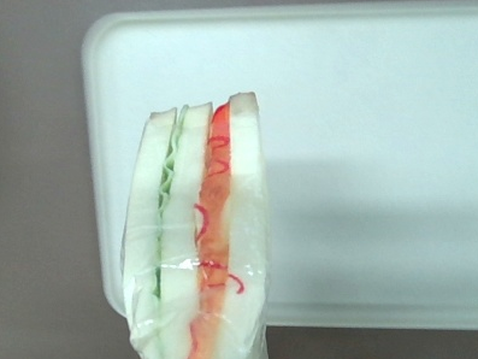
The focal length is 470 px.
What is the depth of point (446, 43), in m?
0.358
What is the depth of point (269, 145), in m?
0.390
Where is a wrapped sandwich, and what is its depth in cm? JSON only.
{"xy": [196, 259], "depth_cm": 13.7}
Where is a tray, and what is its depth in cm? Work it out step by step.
Pixel: (405, 163)
Opposite edges: (327, 5), (341, 327)
Span in the image = √((341 − 327)² + (327 − 5)²) = 322 px
Physical span ≈ 27.2 cm
Distance = focal length × physical span / span in the image = 470 × 27.2 / 322 = 39.7 cm
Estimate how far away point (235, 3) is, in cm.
36.5
